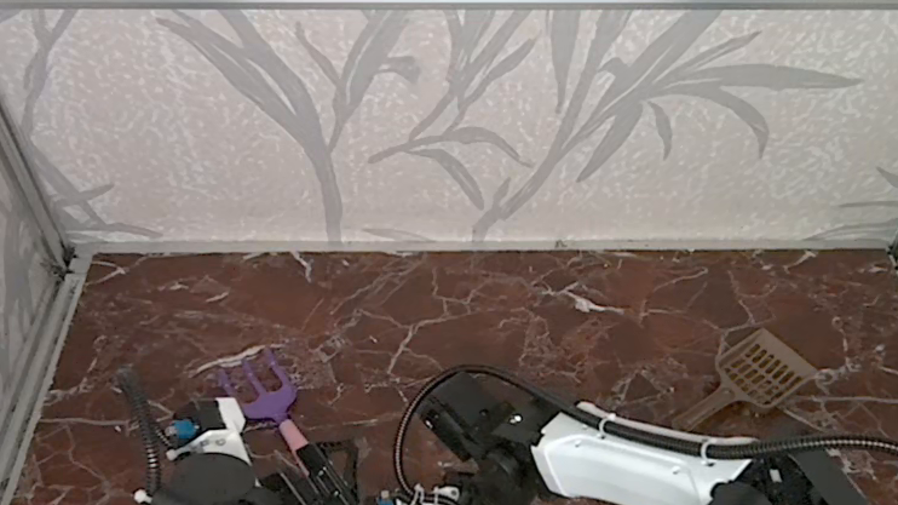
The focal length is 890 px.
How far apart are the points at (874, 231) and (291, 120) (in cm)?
83.6
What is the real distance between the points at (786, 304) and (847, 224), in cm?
18.4
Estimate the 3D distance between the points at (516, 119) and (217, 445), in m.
0.613
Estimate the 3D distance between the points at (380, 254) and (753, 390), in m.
0.528
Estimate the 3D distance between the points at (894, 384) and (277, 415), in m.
0.766
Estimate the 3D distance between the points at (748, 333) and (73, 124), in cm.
90.1
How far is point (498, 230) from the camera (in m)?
1.277
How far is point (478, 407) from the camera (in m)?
0.801
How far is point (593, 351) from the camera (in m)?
1.136
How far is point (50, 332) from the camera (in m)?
1.195
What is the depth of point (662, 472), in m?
0.611
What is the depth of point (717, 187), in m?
1.227
